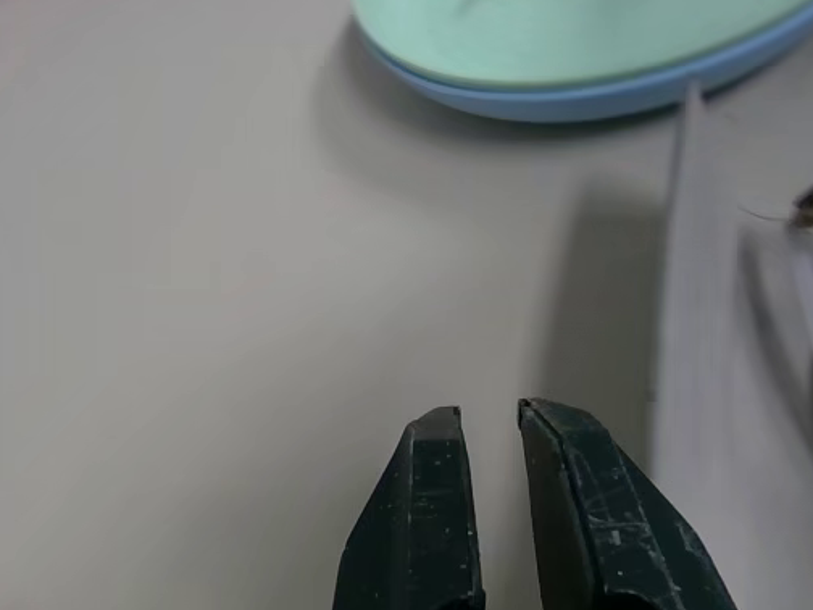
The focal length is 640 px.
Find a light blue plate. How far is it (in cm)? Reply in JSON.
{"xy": [662, 87], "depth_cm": 18.3}
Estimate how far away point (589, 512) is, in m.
0.07
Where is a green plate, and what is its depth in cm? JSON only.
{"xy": [465, 23], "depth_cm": 24.2}
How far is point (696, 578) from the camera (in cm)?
6.2
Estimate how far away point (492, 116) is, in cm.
20.7
